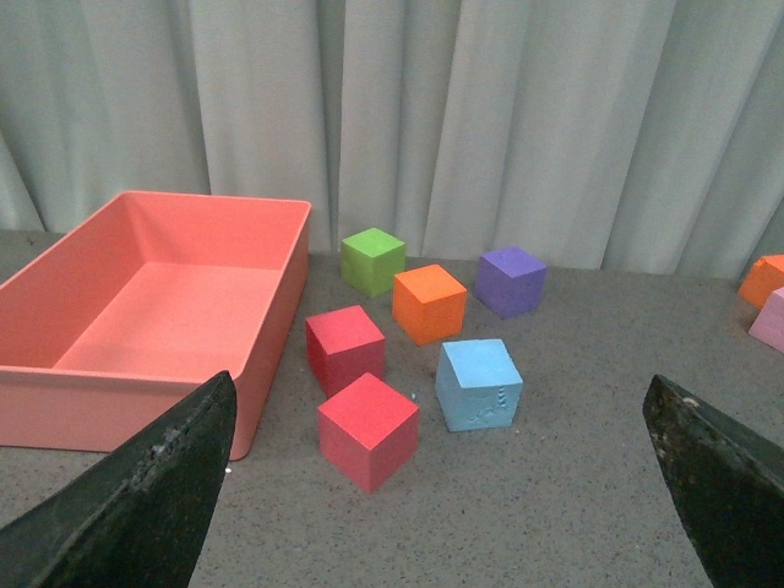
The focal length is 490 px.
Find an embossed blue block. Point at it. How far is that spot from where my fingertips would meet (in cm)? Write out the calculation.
Where the fingertips would meet: pixel (440, 390), depth ~ 10.2 cm
Embossed blue block: pixel (478, 386), depth ~ 41.9 cm
Forward = object depth - fingertip depth = 41.9 - 10.2 = 31.7 cm
Right of the fingertips ~ 6.4 cm
Down from the fingertips ~ 5.5 cm
Straight-line distance = sqrt(forward**2 + right**2 + down**2) = sqrt(31.7**2 + 6.4**2 + 5.5**2) = 32.8 cm
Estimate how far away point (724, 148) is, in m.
0.62
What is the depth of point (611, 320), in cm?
62.0
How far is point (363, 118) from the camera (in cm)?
60.3
